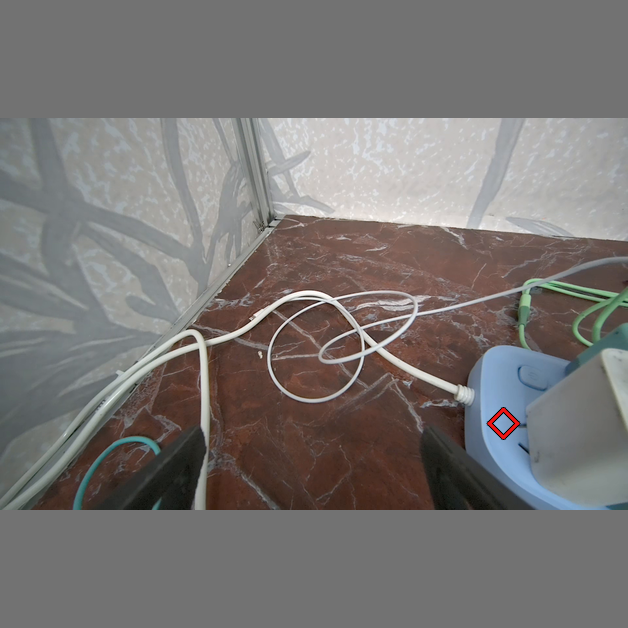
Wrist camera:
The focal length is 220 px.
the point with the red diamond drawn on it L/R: right
